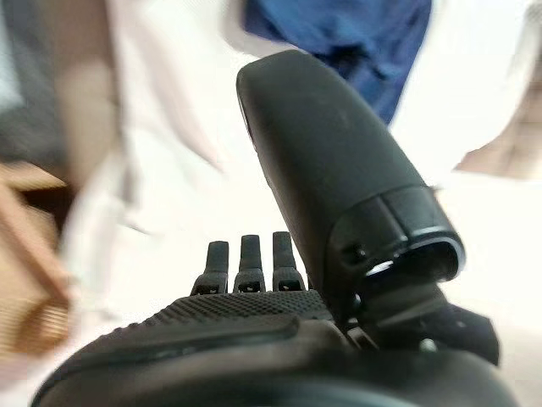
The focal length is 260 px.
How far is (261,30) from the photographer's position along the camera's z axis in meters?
0.33

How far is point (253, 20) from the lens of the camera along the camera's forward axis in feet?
1.07

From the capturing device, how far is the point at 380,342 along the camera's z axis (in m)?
0.05

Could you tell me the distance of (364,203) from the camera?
0.06 meters

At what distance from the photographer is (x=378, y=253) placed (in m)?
0.05

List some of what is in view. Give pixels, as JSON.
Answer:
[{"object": "blue garment", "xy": [356, 33]}]
